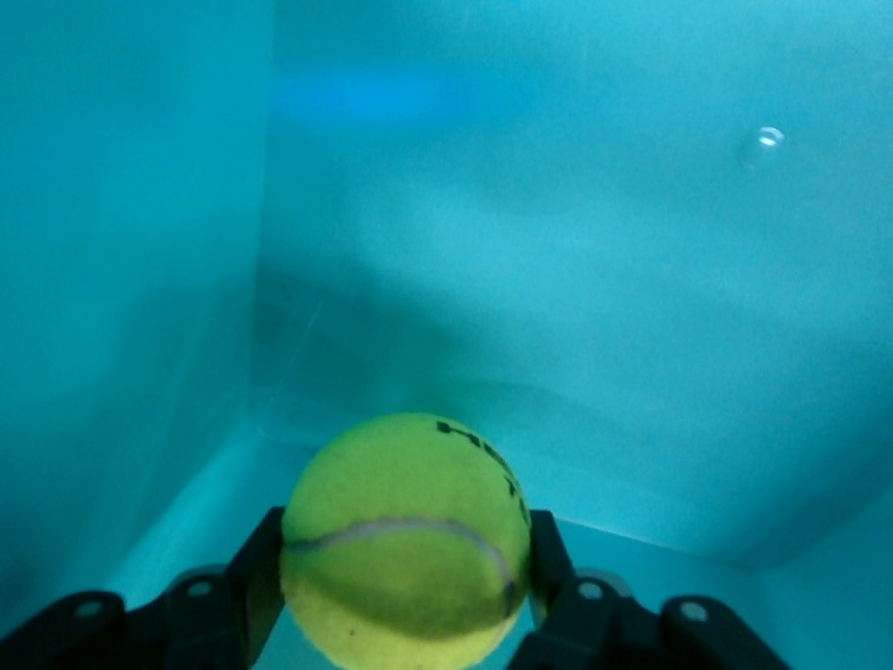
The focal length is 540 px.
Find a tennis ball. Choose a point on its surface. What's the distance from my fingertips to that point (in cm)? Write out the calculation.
Where the fingertips would meet: at (414, 534), depth ≈ 16.4 cm
Tennis ball: at (405, 561), depth ≈ 12.1 cm
Forward = object depth - fingertip depth = 12.1 - 16.4 = -4.3 cm
Right of the fingertips ≈ 0.1 cm
Down from the fingertips ≈ -0.9 cm
Total distance = √(forward² + right² + down²) = √((-4.3)² + 0.1² + (-0.9)²) = 4.4 cm
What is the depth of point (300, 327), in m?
0.16
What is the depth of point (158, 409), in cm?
12.9
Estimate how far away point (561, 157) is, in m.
0.12
